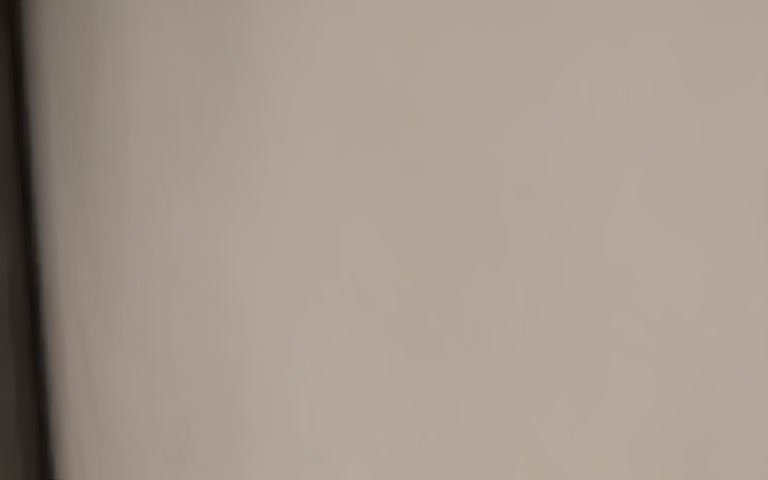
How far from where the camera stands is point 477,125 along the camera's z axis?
0.600ft

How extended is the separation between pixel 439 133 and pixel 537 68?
4.4cm

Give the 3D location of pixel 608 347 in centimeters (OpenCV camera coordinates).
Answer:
(5.8, 2.8, 15.1)

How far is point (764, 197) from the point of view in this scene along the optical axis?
11.9 centimetres

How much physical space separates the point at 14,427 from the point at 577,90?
176.4 cm

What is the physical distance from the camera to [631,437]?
0.484 ft

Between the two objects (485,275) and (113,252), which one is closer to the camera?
(485,275)

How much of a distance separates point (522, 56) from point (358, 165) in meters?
0.090

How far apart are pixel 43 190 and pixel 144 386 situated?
719mm

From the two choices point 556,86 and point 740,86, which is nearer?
point 740,86

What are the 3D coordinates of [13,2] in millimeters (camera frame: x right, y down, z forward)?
(-831, -532, 1304)

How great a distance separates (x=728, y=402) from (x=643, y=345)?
0.022 m

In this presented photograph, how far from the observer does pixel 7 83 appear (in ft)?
4.696

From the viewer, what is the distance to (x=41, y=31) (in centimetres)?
97.0

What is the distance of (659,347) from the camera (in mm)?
140

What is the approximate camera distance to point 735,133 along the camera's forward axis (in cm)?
12.3

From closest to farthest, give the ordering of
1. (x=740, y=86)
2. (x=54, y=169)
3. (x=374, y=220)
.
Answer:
(x=740, y=86) → (x=374, y=220) → (x=54, y=169)

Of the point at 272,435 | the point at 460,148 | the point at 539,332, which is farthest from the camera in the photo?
the point at 272,435

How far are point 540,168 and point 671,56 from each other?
0.044m

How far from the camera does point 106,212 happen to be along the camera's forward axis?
64.9 centimetres

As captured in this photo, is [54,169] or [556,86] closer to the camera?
[556,86]

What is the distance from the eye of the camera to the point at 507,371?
18.0cm

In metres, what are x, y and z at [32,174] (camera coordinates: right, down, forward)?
(-0.747, -0.139, 1.237)
